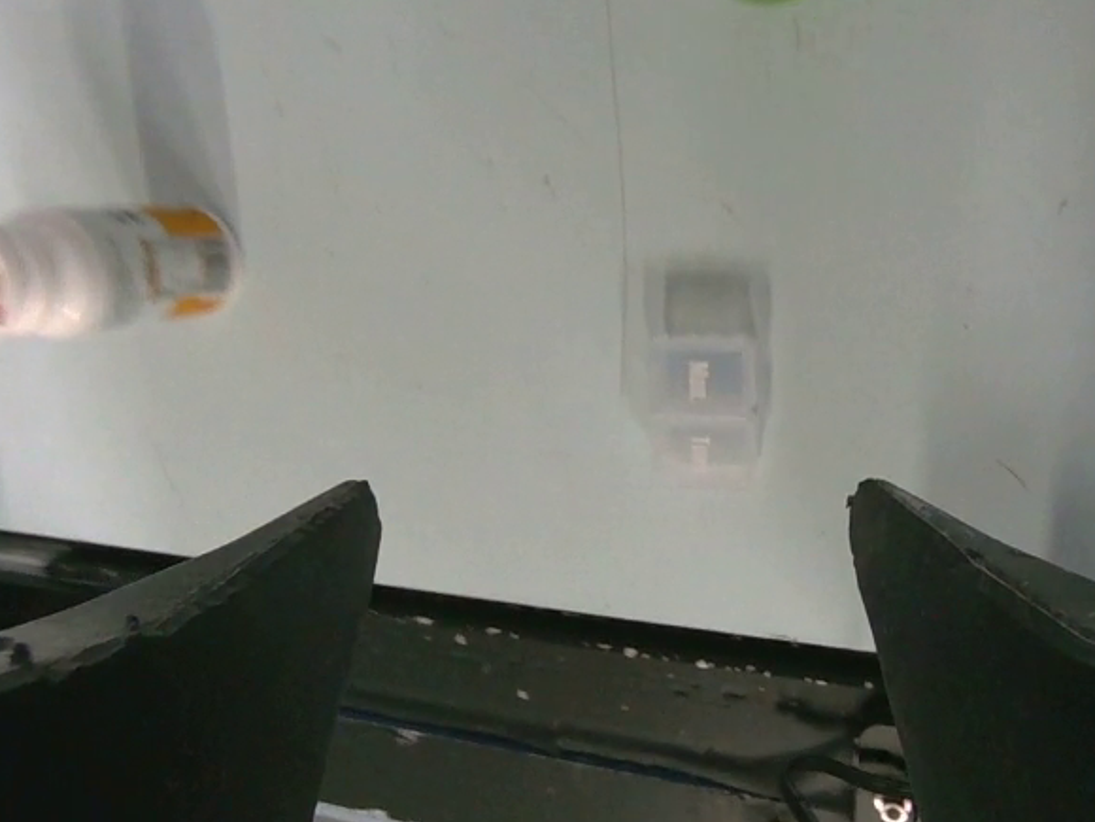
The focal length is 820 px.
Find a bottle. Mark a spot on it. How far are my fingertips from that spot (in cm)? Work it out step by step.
Where the fingertips would meet: at (613, 499), depth ≈ 14.9 cm
Bottle: at (61, 271), depth ≈ 28.9 cm
Forward = object depth - fingertip depth = 28.9 - 14.9 = 14.0 cm
Right of the fingertips ≈ -19.9 cm
Down from the fingertips ≈ -6.5 cm
Distance = √(forward² + right² + down²) = √(14.0² + (-19.9)² + (-6.5)²) = 25.2 cm
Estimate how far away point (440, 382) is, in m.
0.354
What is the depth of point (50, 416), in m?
0.434
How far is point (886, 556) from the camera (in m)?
0.129
